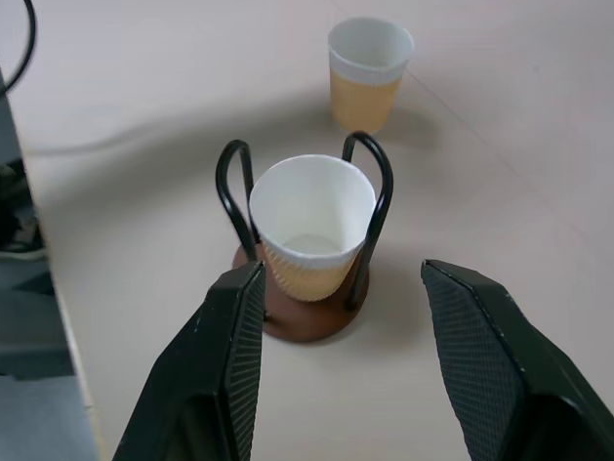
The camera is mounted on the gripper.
Question: what is distance of point x=257, y=378 to the camera
Reply in plain English.
Answer: The depth of point x=257, y=378 is 8.1 cm.

Question: please estimate depth for the holder at pixel x=225, y=193
Reply in plain English.
Answer: Seen from the camera, the holder at pixel x=225, y=193 lies at a depth of 18.7 cm.

Question: Say the depth of point x=464, y=100. Reply in plain English.
Answer: Point x=464, y=100 sits 41.2 cm from the camera.

Question: How far from the camera would you say point x=29, y=132 is? Reply in plain English.
Answer: The distance from the camera to point x=29, y=132 is 37.1 cm.

Question: Depth to point x=174, y=374, please. Reply in plain English.
Answer: In camera coordinates, point x=174, y=374 has a depth of 6.2 cm.

Question: Is point x=347, y=197 in front of point x=311, y=224, as seen from the camera? (yes/no)
Answer: yes

Question: Estimate how far from the lens point x=500, y=176 is. Reply in plain English.
Answer: The camera is separated from point x=500, y=176 by 36.2 cm.

Question: What is the direct line distance between point x=174, y=374 and the holder at pixel x=225, y=193? Reply in plain English.
Answer: The segment joining point x=174, y=374 and the holder at pixel x=225, y=193 has a length of 13.2 cm.

